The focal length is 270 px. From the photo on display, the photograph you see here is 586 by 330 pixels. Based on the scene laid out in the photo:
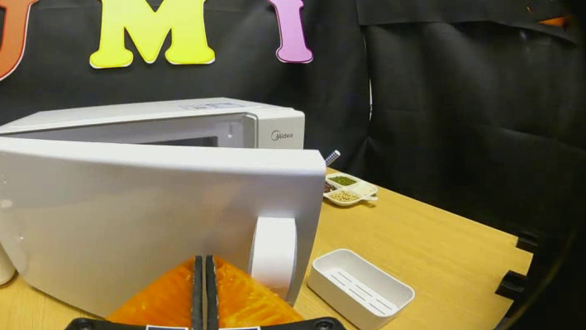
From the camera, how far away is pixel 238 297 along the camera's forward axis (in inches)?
3.96

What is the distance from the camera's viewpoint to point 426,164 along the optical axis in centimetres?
106.1

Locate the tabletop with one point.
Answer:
(429, 247)

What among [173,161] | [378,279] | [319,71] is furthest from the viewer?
[319,71]

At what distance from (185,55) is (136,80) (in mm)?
159

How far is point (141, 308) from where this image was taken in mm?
79

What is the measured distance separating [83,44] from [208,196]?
62.7cm

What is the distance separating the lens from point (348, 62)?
98.4cm

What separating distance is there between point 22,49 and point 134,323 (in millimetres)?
702

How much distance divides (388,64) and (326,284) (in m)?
0.99

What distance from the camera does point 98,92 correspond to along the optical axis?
480mm

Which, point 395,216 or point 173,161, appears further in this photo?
point 395,216

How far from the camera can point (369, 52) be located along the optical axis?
3.345ft

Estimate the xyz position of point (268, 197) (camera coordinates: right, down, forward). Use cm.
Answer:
(-1.2, 1.9, 13.7)

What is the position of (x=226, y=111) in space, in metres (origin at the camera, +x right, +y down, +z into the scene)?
(-0.077, -0.073, 0.302)

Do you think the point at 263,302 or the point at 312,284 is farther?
the point at 312,284

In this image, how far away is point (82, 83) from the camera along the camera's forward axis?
1.458 ft

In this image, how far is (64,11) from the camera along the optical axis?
0.35m
